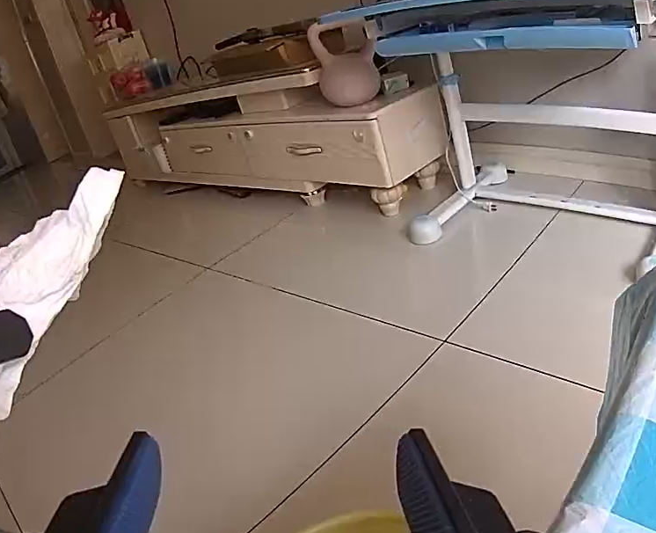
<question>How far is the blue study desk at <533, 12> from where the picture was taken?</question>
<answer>91.7 centimeters</answer>
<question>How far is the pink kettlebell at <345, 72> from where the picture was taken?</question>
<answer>136.5 centimeters</answer>
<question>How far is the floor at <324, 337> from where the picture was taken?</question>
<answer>109.0 centimeters</answer>
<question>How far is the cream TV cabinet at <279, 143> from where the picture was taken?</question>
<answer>160.9 centimeters</answer>
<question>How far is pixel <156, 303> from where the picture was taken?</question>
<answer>142.1 centimeters</answer>
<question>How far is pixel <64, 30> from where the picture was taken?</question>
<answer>339.4 centimeters</answer>
